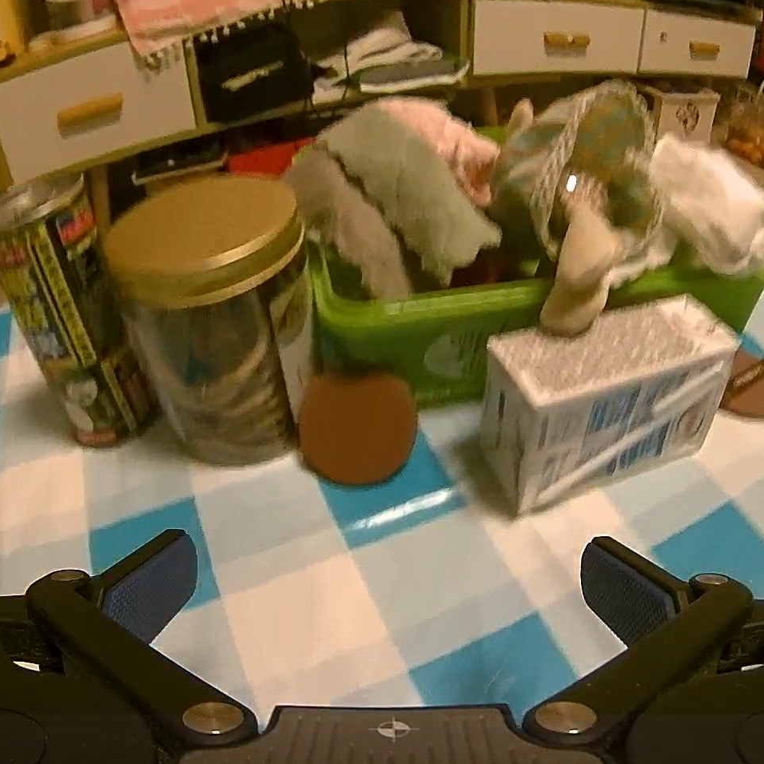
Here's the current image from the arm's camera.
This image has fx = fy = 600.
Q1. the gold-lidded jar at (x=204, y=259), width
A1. 75 millimetres

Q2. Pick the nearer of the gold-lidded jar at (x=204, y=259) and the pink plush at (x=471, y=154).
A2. the gold-lidded jar

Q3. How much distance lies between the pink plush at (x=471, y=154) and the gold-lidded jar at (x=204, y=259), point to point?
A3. 159 millimetres

